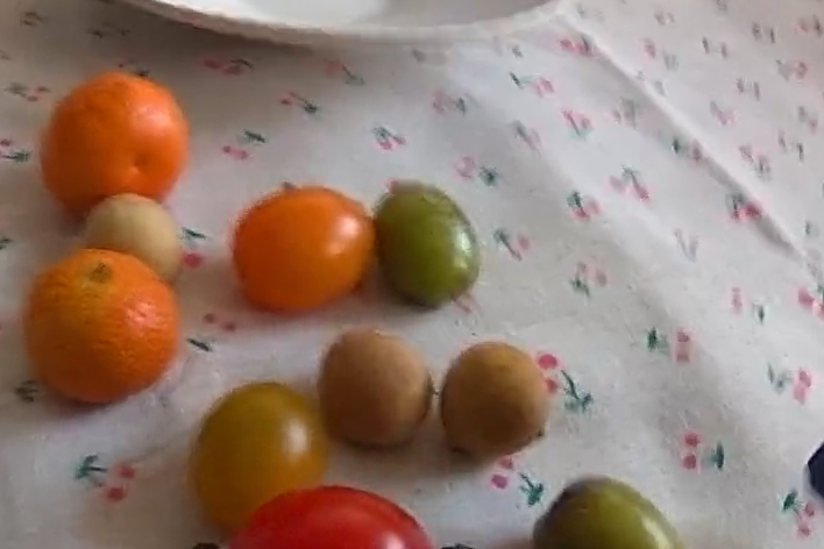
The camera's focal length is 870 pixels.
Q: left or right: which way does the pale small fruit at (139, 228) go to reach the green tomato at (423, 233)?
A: right
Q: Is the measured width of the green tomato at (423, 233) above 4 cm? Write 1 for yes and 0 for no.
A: 0
